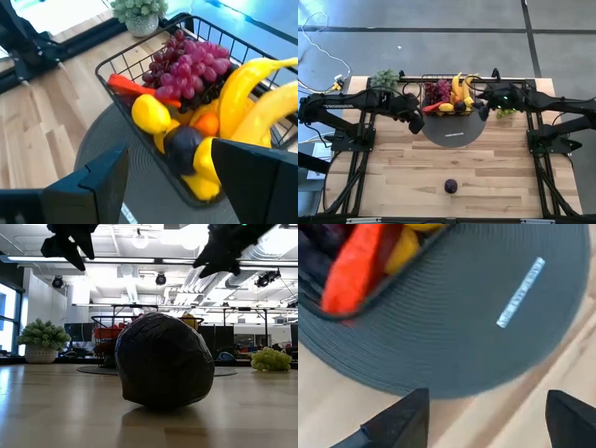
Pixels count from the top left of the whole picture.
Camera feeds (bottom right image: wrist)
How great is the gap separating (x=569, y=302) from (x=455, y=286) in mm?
134

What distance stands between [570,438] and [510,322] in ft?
0.865

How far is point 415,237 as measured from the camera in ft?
0.898

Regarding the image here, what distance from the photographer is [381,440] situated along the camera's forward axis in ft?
0.225

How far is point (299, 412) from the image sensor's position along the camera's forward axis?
0.963 feet

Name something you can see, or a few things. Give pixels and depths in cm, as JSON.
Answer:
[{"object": "red chilli", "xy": [361, 244], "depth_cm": 23.3}]

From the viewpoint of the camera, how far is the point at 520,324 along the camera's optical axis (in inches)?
13.53

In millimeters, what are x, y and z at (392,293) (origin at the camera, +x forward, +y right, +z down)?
(326, -55, -42)

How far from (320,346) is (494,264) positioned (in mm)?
198

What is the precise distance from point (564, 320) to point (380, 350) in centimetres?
20.4

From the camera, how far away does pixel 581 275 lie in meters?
0.367

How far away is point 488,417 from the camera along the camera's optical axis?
32.0 cm

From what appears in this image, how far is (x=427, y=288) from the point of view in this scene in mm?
333

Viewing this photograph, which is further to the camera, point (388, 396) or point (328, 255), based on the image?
point (388, 396)

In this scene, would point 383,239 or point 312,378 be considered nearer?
point 383,239

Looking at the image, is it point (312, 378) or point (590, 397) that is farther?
point (590, 397)

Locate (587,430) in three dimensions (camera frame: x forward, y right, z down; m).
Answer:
(0.075, 0.035, 0.023)

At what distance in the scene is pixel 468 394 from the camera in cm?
32.1
